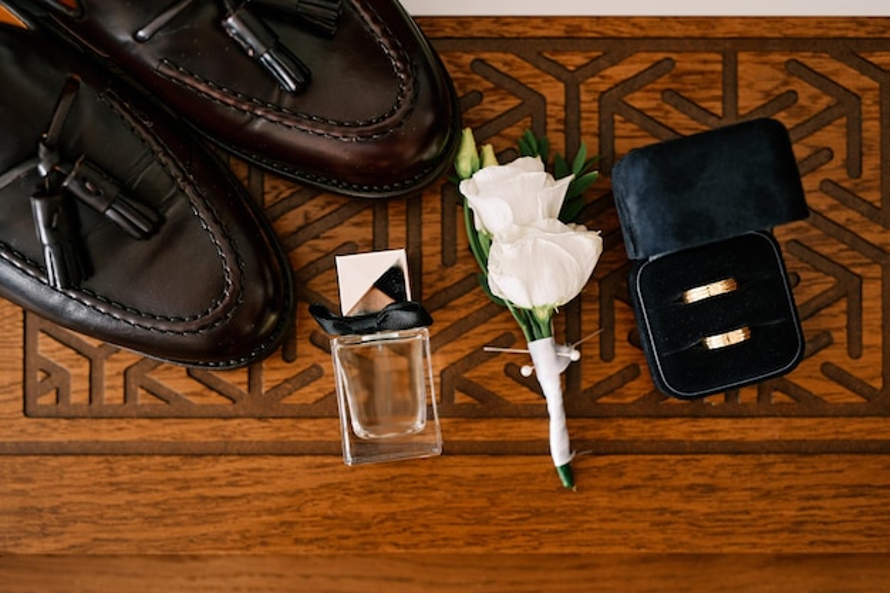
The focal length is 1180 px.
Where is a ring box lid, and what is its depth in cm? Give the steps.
Location: (707, 188)
Opposite edges: (619, 211), (796, 164)
Size in the image = √((796 − 619)² + (211 − 164)²) = 183 px
Actual size ≈ 6.6 cm
Depth = focal length × actual size ÷ size in the image = 1180 × 6.6 ÷ 183 = 42.6 cm
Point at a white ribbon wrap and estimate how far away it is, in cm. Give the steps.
Location: (553, 396)
Opposite edges: (543, 339), (563, 464)
Size in the image = √((563 − 543)² + (464 − 339)²) = 127 px
Actual size ≈ 4.8 cm
Depth = focal length × actual size ÷ size in the image = 1180 × 4.8 ÷ 127 = 44.6 cm
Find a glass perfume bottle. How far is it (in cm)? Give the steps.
Location: (385, 396)
Opposite edges: (378, 333), (394, 458)
Size in the image = √((394 − 378)² + (458 − 333)²) = 126 px
Actual size ≈ 4.9 cm
Depth = focal length × actual size ÷ size in the image = 1180 × 4.9 ÷ 126 = 45.9 cm
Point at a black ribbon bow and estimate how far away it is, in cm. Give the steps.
Location: (373, 320)
Opposite edges: (316, 320), (431, 316)
Size in the image = √((431 − 316)² + (320 − 316)²) = 115 px
Actual size ≈ 4.3 cm
Depth = focal length × actual size ÷ size in the image = 1180 × 4.3 ÷ 115 = 44.1 cm
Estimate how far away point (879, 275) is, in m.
0.459
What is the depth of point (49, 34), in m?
0.437
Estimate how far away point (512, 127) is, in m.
0.461
